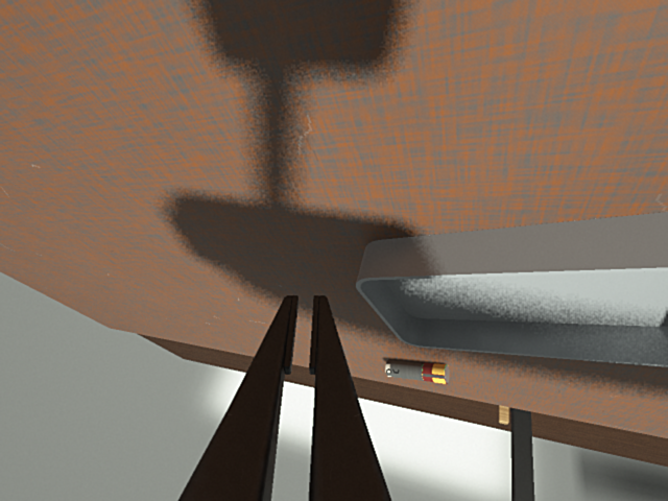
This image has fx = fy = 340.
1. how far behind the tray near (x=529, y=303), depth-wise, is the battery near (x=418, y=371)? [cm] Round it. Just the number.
11
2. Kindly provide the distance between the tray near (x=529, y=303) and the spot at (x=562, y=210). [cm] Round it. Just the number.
6
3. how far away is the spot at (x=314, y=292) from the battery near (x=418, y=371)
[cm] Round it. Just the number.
12
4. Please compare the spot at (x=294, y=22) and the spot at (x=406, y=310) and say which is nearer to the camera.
spot at (x=294, y=22)
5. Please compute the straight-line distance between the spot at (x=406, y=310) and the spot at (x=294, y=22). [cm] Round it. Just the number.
16
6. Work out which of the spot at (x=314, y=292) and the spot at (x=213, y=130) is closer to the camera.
spot at (x=213, y=130)
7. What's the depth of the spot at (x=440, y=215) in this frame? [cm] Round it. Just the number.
13
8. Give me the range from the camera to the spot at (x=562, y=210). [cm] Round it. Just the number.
12
